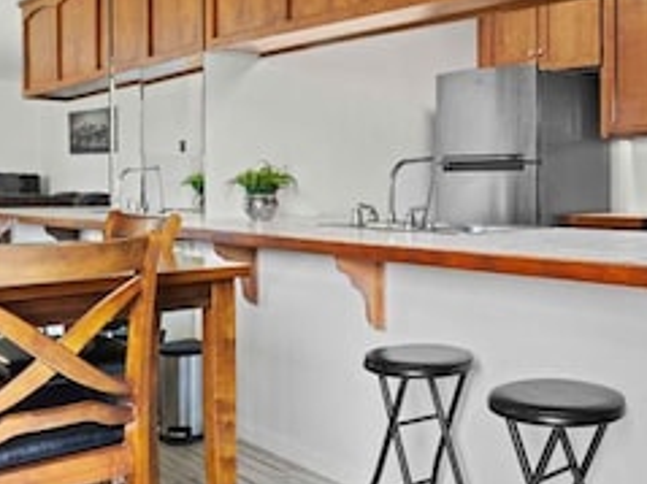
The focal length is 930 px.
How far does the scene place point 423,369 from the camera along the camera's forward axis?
2.28 meters

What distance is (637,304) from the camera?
7.21 ft

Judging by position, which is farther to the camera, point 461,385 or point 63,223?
point 63,223

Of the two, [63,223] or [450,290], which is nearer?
[450,290]

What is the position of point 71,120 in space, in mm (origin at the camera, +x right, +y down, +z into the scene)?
(-1269, -614, 4947)

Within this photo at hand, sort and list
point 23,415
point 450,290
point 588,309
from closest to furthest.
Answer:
point 23,415, point 588,309, point 450,290

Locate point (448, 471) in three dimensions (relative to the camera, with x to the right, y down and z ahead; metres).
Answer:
(0.38, 0.70, 2.77)

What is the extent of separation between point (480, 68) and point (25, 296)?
378cm

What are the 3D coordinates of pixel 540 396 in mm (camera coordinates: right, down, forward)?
(472, 336, 1974)

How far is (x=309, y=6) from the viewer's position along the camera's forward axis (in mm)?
3749

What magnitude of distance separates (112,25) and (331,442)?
2529 mm

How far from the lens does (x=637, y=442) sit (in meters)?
2.20

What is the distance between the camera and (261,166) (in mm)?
4805

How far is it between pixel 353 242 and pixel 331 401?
0.80 metres

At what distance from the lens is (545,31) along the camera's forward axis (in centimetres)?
507

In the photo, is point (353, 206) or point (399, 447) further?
point (353, 206)

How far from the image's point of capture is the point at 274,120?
4790 mm

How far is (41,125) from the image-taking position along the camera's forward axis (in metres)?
4.92

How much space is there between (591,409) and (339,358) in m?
1.48

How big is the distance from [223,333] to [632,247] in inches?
40.6

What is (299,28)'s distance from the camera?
3.84 m

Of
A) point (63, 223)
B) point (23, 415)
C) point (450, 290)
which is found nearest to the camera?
point (23, 415)

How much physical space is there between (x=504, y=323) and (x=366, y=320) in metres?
0.65
